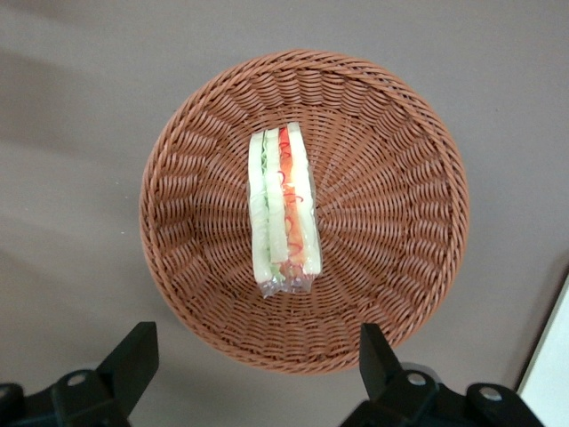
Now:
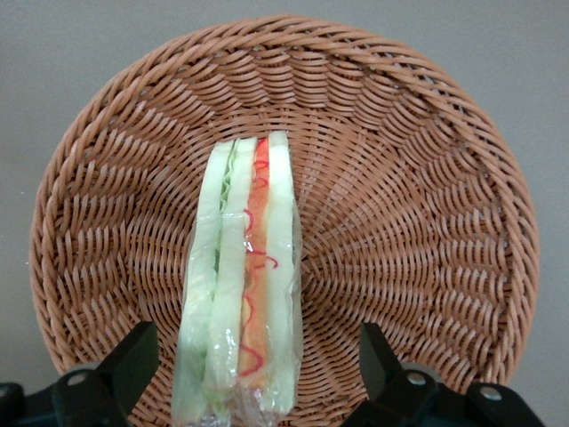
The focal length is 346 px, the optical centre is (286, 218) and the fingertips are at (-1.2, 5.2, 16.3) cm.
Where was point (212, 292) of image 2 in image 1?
[267, 218]
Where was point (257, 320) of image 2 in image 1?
[295, 228]
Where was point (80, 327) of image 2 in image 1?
[172, 265]
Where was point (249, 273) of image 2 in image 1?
[287, 206]
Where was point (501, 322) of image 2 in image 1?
[450, 233]
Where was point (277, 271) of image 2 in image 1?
[303, 203]
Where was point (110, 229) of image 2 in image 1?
[184, 200]
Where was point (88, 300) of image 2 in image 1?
[174, 248]
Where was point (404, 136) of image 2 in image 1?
[376, 118]
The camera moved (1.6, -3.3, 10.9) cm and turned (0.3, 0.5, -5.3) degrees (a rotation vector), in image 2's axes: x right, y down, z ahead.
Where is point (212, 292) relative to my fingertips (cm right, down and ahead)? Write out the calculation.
In image 1: (267, 218)
Lens distortion: small
Corrected for the turn = (267, 218) rotated by (-0.3, -0.5, 5.3) degrees = (264, 218)
Disparity in y = 218 - 292 = -74 px
Pixels from centre = 218 - 218 = 0 px
Depth = (focal length × move down - pixels from centre × move ahead) / disparity = (346 × (-3.3) - 0 × 10.9) / (-74) = (-1141.8 - 0) / (-74) = -1141.8 / (-74) = 15.4 cm
Right of the camera = (x - centre x) × depth / focal length = (212 - 286) × 15.4 / 346 = -3.3 cm
Down from the camera = (y - centre y) × depth / focal length = (292 - 218) × 15.4 / 346 = 3.3 cm
Offset = (right, down, depth) - fingertips = (-3.3, 3.3, 15.4) - (-1.2, 5.2, 16.3) = (-2.1, -1.9, -0.9) cm
If I closed now, would that point be between the fingertips? no
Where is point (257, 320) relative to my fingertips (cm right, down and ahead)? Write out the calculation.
In image 1: (295, 228)
Lens distortion: small
Corrected for the turn = (295, 228) rotated by (-0.3, -0.5, 5.3) degrees = (291, 230)
Disparity in y = 230 - 320 = -90 px
Pixels from centre = 230 - 218 = 12 px
Depth = (focal length × move down - pixels from centre × move ahead) / disparity = (346 × (-3.3) - 12 × 10.9) / (-90) = (-1141.8 - 130.8) / (-90) = -1272.6 / (-90) = 14.1 cm
Right of the camera = (x - centre x) × depth / focal length = (257 - 286) × 14.1 / 346 = -1.2 cm
Down from the camera = (y - centre y) × depth / focal length = (320 - 218) × 14.1 / 346 = 4.2 cm
Offset = (right, down, depth) - fingertips = (-1.2, 4.2, 14.1) - (-1.2, 5.2, 16.3) = (0.0, -1.0, -2.2) cm
If I closed now, would that point be between the fingertips? maybe
